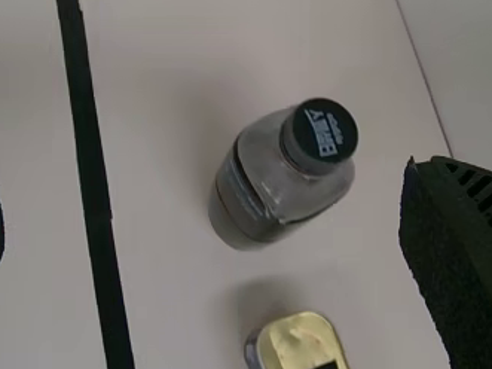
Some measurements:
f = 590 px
Would a 3 centimetres slot accommodate the bottle at pixel (281,177) widthwise? Answer: nope
depth from camera for the bottle at pixel (281,177)
Report lengths in centimetres. Answer: roughly 32.6 centimetres
